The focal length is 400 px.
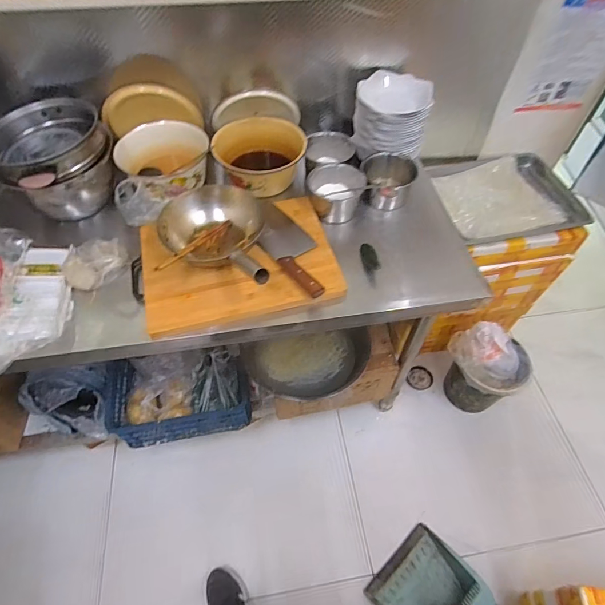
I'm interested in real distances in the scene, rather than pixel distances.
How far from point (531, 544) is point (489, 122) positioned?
1.235 metres

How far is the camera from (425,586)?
1131 mm

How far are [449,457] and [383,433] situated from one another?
239 mm

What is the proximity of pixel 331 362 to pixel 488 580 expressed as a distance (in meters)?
0.789

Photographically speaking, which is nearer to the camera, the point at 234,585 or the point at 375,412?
the point at 234,585

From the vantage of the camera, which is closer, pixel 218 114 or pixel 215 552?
pixel 218 114

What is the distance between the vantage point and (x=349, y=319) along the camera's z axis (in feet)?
2.935

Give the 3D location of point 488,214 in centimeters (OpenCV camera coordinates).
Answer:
(49.1, -23.2, 105.9)

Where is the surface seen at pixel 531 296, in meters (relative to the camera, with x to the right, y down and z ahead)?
(0.731, -0.019, 1.278)

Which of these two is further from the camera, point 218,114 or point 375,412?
point 375,412

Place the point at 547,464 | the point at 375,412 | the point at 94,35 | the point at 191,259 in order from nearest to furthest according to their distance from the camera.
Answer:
the point at 191,259 < the point at 94,35 < the point at 547,464 < the point at 375,412

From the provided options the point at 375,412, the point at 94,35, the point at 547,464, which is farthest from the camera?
the point at 375,412

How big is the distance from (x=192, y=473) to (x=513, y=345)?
1.117 m

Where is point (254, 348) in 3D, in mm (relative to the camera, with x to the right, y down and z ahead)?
(-135, 128, 1116)

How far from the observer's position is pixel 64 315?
76.5cm

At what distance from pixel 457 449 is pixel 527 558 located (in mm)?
338

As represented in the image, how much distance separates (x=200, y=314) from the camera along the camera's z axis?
765 mm

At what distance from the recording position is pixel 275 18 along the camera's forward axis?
3.550ft

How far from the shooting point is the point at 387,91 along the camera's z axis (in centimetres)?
92.7

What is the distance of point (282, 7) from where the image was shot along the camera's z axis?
1.065 m

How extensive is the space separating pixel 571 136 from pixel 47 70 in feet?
4.560

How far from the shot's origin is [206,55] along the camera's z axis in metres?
1.248

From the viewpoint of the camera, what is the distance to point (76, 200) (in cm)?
92.3
